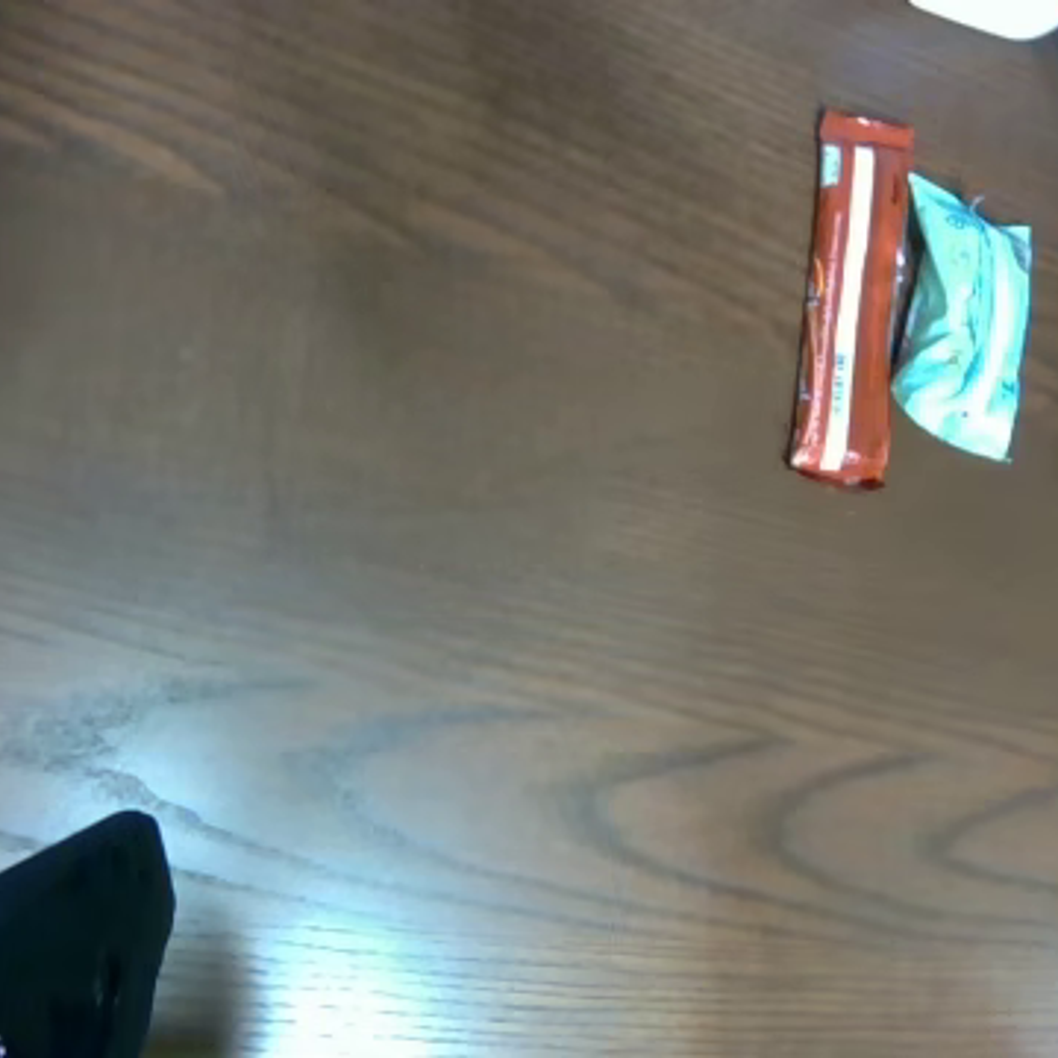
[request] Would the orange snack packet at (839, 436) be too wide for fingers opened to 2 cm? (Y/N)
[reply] Y.
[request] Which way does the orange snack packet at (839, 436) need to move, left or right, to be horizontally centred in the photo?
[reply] Left.
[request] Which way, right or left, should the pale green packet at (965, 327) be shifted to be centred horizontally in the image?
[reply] Left.
